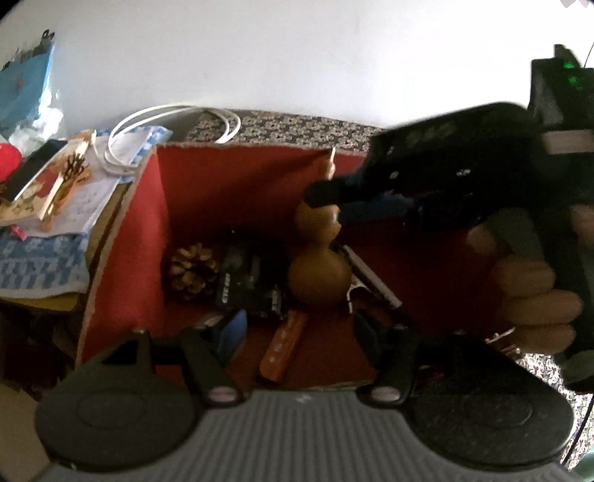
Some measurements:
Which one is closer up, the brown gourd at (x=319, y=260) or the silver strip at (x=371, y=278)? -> the brown gourd
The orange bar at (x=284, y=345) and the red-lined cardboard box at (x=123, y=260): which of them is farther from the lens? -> the orange bar
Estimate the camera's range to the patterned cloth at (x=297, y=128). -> about 51.2 cm
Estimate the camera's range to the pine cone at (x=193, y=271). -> about 22.3 cm
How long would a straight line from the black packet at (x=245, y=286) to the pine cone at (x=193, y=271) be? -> about 4.7 cm
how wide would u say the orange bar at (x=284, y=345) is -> about 2.0 cm
